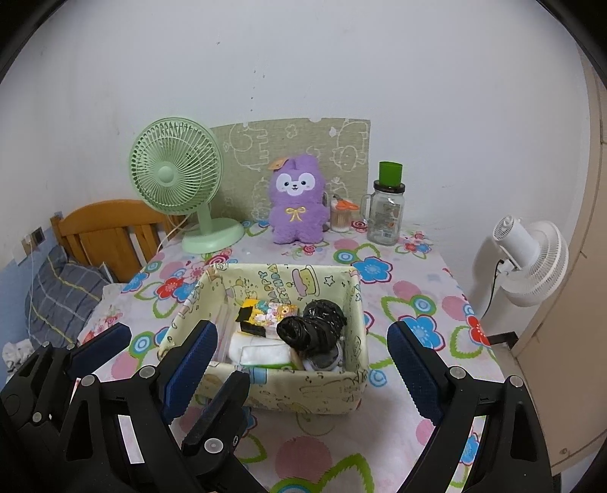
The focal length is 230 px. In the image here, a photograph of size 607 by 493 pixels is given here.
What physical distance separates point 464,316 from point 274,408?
0.331 meters

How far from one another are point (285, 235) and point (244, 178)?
0.227 metres

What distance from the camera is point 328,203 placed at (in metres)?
0.603

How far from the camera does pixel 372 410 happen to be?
0.217 meters

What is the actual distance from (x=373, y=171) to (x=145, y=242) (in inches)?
31.48

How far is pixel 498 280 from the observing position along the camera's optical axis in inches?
20.84

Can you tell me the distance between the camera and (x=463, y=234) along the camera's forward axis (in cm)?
63.0

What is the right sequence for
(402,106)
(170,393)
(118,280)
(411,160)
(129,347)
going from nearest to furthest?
(170,393), (129,347), (402,106), (411,160), (118,280)

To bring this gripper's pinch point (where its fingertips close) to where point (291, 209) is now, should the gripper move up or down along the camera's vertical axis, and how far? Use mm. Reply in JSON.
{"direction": "up", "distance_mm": 148}

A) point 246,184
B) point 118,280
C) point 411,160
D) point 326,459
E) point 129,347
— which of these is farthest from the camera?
point 118,280

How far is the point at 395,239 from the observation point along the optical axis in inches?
20.09

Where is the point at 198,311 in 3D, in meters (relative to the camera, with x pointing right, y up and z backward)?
(-0.125, -0.062, -0.258)

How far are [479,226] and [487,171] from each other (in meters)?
0.190

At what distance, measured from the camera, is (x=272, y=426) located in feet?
0.686

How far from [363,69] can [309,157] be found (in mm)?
282

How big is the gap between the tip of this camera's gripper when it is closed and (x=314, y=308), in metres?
0.122

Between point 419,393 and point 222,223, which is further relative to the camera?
point 222,223

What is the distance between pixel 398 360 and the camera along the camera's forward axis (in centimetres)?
9.7

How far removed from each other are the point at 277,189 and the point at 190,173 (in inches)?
8.26

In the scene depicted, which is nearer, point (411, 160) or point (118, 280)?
point (411, 160)

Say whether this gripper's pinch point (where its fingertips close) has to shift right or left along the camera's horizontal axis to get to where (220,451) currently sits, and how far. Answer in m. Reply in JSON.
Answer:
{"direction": "left", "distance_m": 0.029}

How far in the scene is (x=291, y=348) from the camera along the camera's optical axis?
0.682 feet

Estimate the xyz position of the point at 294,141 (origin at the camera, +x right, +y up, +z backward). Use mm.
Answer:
(-17, 305, -547)

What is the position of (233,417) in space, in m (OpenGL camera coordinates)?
(-0.028, -0.065, -0.077)

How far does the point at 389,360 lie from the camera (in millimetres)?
275

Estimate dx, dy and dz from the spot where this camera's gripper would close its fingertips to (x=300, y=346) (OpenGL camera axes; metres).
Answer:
(-0.002, -0.036, -0.059)
